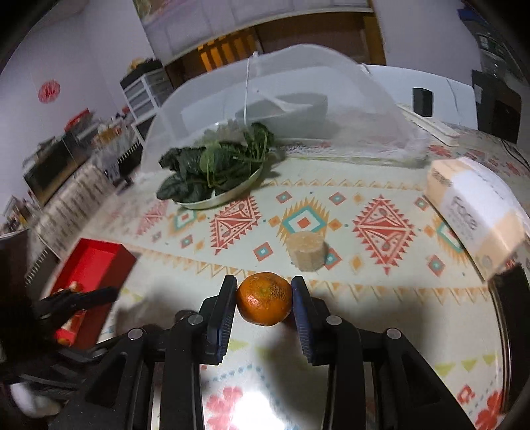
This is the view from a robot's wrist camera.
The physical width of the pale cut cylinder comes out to 3.4 cm.
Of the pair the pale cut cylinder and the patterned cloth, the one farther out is the patterned cloth.
